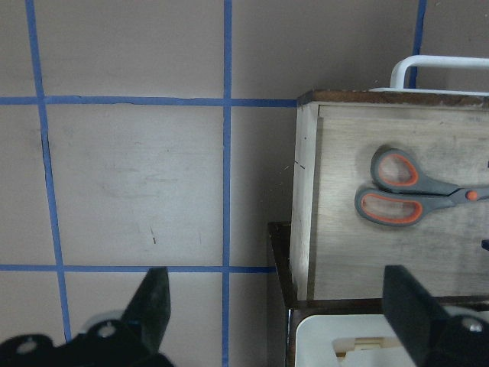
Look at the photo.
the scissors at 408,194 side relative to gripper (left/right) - right
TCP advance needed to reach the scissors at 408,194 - 0.212 metres
